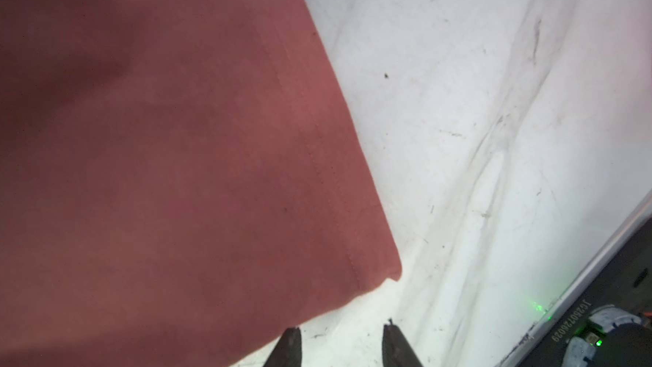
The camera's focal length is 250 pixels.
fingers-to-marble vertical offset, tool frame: up by 5.4 cm
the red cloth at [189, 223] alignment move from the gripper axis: left by 6.1 cm, up by 3.6 cm
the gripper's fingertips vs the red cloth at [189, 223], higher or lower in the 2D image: lower
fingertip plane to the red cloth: 2.2 cm
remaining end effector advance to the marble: 7.5 cm
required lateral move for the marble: right
